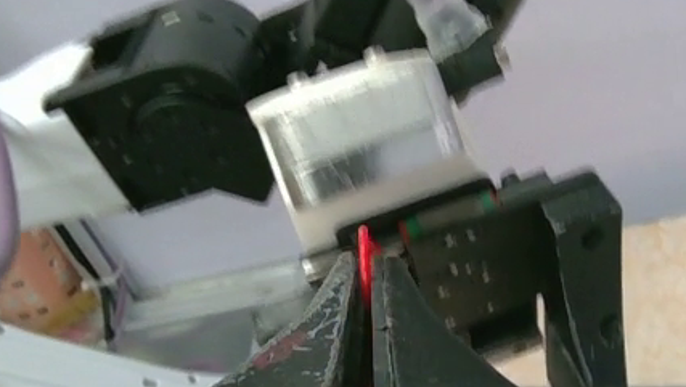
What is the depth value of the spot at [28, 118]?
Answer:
0.262 meters or so.
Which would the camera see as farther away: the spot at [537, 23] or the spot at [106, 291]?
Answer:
The spot at [106, 291] is more distant.
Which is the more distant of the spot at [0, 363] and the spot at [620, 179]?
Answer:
The spot at [620, 179] is farther.
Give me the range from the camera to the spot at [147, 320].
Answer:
0.772 meters, roughly.
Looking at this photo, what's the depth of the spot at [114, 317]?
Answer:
Somewhere near 0.776 meters.
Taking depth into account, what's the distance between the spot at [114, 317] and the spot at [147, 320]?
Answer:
approx 0.036 meters
